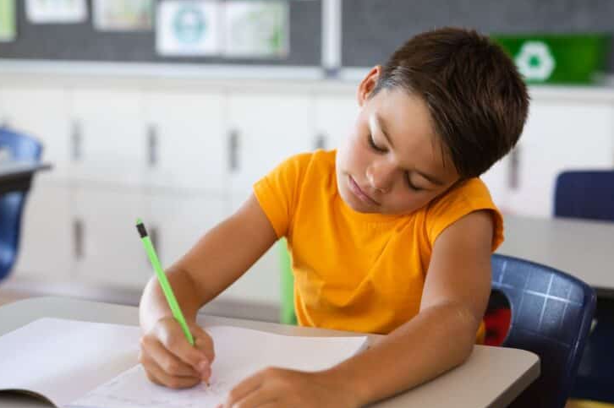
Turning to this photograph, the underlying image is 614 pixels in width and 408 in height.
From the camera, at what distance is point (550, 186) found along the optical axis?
328 centimetres

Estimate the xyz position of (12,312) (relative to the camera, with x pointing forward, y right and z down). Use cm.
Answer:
(136, -37, 14)

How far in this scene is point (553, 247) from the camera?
1947 millimetres

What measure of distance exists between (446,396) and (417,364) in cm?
5

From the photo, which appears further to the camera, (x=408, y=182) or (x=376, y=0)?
(x=376, y=0)

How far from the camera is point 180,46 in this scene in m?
4.09

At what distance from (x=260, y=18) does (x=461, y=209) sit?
2.73 meters

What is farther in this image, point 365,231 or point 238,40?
point 238,40

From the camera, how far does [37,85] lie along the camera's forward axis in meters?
4.03

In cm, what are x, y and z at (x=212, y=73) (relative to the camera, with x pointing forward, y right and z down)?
(400, -35, -48)

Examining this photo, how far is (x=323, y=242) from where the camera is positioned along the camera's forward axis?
1.45 metres

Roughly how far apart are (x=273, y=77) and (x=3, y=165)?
1.28m

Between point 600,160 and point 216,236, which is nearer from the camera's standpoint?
point 216,236

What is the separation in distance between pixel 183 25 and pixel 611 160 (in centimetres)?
171

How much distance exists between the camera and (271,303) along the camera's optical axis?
12.3 feet

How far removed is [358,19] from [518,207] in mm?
940

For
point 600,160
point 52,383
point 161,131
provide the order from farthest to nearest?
point 161,131 > point 600,160 > point 52,383

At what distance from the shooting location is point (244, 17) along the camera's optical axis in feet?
13.1

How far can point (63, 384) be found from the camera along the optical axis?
3.48ft

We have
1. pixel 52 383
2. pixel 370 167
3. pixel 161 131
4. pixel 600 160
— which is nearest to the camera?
pixel 52 383

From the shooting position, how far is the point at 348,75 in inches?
150

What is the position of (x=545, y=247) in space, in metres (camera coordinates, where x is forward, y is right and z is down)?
(1.95, 0.43, 0.08)

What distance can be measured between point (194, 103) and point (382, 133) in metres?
2.59
